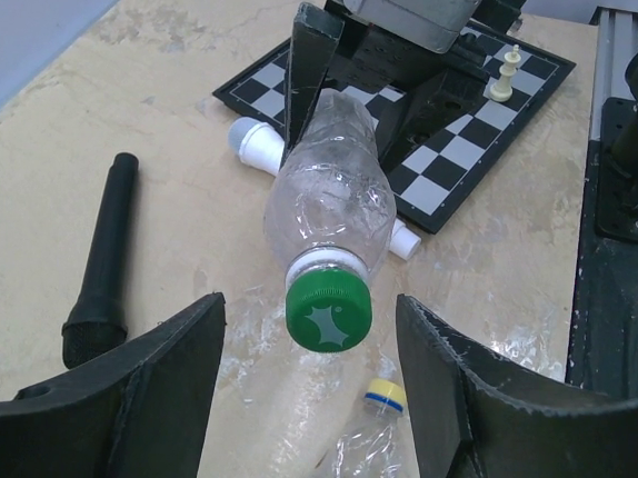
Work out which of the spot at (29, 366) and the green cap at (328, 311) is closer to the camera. green cap at (328, 311)
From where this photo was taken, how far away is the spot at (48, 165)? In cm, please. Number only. 50.5
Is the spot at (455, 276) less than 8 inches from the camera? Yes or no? No.
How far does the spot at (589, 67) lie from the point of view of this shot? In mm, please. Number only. 541
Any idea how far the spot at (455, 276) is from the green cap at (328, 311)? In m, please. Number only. 0.287
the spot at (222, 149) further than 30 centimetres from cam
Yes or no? Yes.
